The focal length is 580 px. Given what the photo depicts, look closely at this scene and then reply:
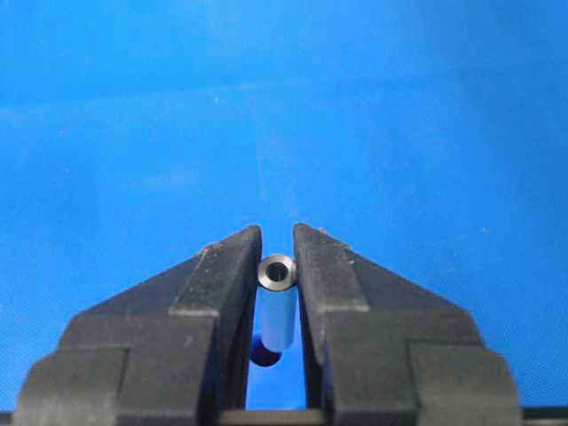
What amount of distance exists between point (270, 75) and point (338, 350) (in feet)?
1.00

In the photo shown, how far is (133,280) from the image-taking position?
0.28 metres

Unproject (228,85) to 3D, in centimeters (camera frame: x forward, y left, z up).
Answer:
(35.8, 3.2, 8.4)

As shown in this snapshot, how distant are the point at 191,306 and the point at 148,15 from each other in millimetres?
351

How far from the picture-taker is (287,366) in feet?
0.73

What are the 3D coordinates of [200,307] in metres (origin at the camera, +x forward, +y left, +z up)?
(0.092, 0.013, -0.014)

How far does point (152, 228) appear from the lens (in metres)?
0.30

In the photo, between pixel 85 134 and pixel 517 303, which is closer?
pixel 517 303

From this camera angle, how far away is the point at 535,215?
11.98 inches

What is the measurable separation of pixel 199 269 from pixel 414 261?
0.631ft

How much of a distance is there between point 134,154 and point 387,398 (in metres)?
0.27

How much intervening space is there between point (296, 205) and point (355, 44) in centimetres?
13.9

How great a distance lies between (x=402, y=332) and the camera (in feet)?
0.29

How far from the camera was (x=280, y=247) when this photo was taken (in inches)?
11.45

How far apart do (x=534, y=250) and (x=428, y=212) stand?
0.183ft

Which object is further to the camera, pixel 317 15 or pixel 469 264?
pixel 317 15

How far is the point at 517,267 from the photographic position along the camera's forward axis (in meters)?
0.29

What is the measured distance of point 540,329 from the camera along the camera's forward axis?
26.8cm

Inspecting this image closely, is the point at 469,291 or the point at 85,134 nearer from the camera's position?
the point at 469,291

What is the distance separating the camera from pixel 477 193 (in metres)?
0.31

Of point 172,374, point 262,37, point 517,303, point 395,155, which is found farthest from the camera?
point 262,37

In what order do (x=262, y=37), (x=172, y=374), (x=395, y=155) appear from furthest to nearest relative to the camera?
1. (x=262, y=37)
2. (x=395, y=155)
3. (x=172, y=374)

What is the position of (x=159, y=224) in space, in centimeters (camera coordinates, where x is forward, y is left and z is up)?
(29.8, 6.2, -0.2)
